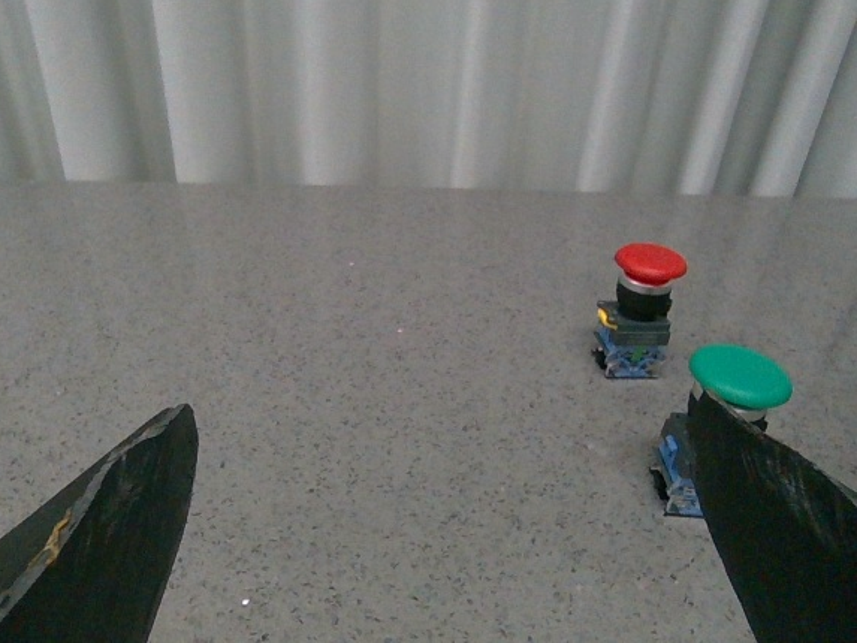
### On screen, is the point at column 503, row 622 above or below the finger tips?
Below.

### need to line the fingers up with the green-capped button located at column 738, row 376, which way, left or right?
Right.

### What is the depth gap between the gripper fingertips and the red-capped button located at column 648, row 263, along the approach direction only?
Approx. 21.5 cm.

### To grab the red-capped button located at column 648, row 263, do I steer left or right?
Right.

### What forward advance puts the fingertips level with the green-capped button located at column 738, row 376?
Approx. 11.4 cm.

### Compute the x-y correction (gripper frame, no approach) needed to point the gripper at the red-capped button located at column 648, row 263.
Right: 14.0 cm / down: 8.4 cm.

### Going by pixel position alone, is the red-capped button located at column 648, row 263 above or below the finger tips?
Above.

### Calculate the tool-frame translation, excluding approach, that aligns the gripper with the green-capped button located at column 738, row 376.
Right: 13.7 cm / down: 8.4 cm.

